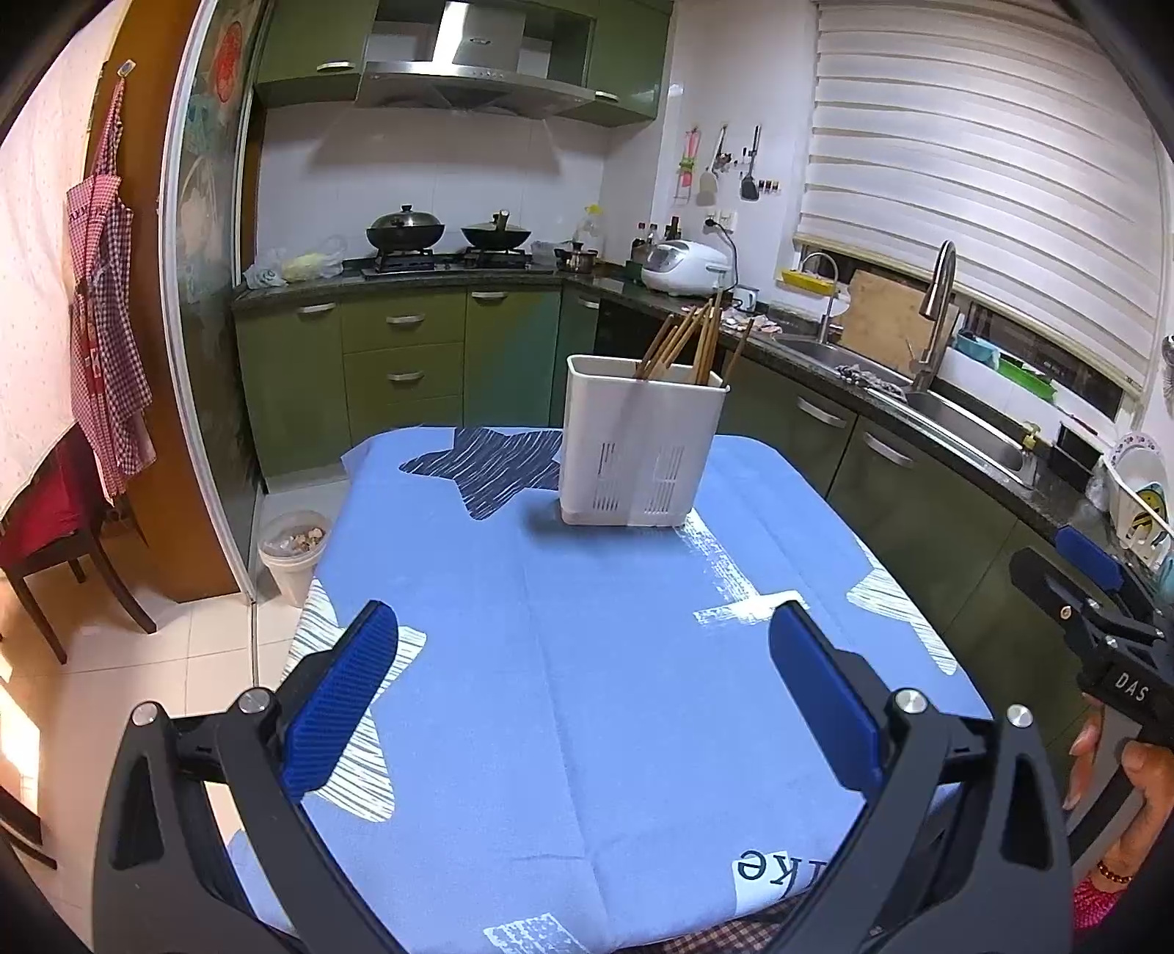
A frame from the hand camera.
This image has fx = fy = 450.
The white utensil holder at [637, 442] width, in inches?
5.4 in.
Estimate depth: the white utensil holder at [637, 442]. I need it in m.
0.404 m.
